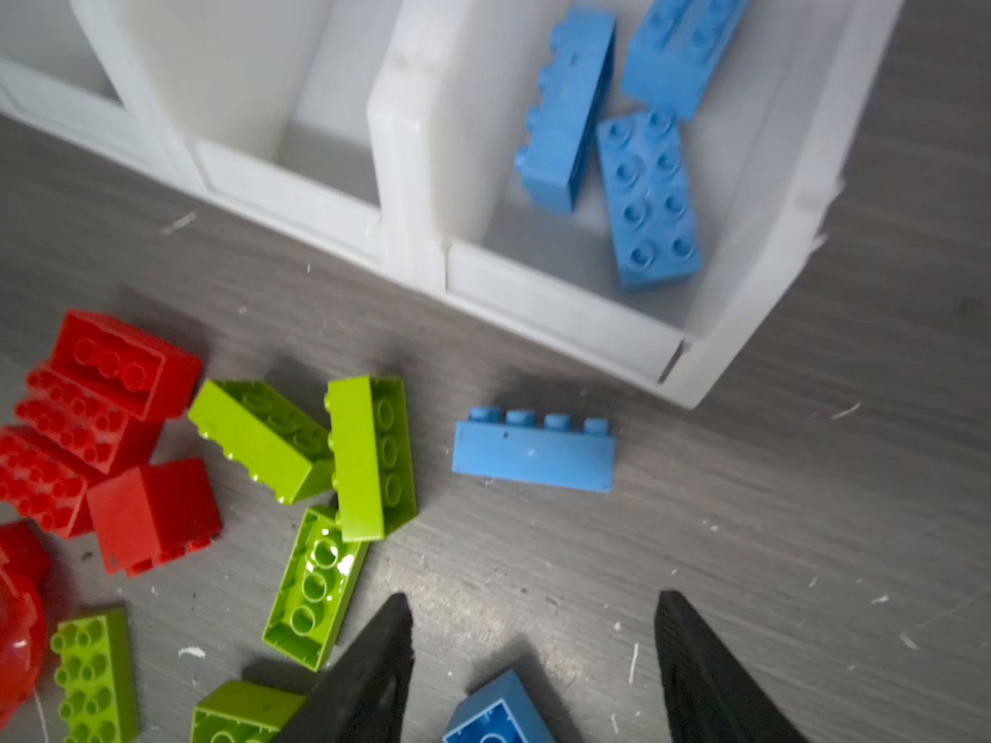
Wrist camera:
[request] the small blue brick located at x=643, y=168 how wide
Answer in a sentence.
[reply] The small blue brick located at x=643, y=168 is approximately 3 centimeters in width.
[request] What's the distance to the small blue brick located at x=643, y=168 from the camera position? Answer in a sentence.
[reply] The depth of the small blue brick located at x=643, y=168 is 16 centimeters.
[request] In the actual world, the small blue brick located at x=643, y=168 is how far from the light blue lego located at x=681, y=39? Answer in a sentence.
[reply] The real-world distance between the small blue brick located at x=643, y=168 and the light blue lego located at x=681, y=39 is approximately 4 centimeters.
